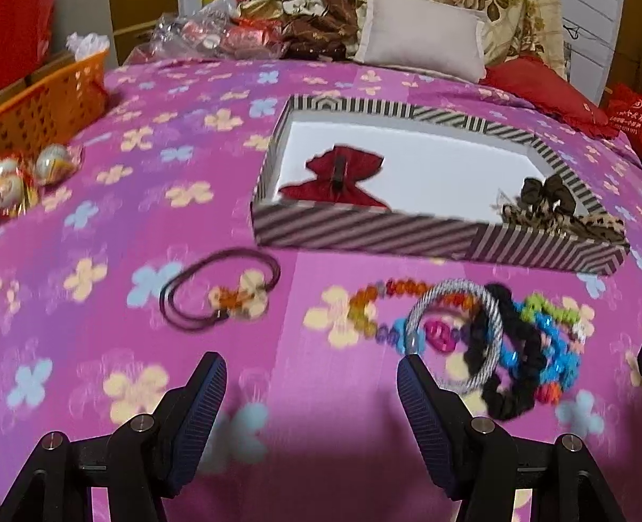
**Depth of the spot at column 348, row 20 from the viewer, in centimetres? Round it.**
81cm

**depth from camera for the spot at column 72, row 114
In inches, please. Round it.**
15in

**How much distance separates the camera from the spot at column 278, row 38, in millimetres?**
805mm

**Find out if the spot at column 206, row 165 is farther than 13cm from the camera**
yep

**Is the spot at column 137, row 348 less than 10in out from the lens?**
yep

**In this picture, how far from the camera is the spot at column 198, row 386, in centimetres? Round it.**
9cm

